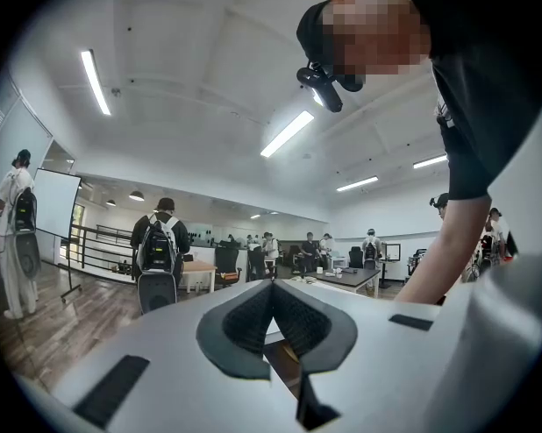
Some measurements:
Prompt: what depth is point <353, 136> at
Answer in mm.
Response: Around 2461 millimetres.

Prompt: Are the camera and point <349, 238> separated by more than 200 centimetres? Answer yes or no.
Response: Yes.

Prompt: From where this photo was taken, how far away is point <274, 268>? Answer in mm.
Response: Around 3690 millimetres.

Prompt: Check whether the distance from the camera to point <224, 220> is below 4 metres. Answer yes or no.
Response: No.

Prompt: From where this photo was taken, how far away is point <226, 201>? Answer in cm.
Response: Around 326.3 centimetres.

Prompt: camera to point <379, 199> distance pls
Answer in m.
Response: Around 3.871 metres.

